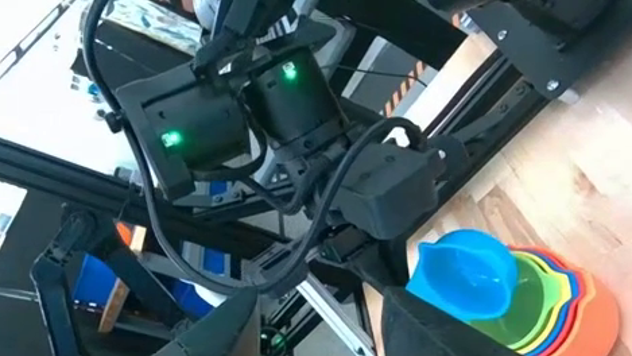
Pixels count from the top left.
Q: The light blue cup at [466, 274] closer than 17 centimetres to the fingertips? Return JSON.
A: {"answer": false}
